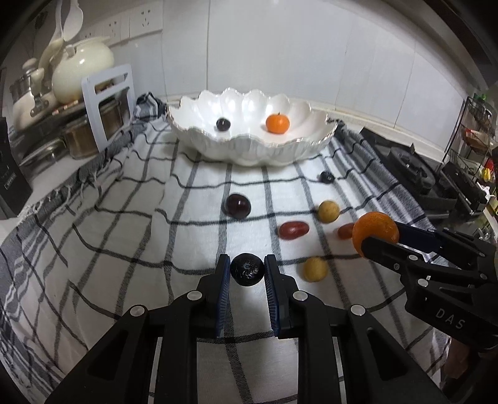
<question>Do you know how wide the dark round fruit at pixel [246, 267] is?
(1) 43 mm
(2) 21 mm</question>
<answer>2</answer>
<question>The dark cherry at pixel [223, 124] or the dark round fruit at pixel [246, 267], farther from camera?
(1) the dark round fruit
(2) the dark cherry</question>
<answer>2</answer>
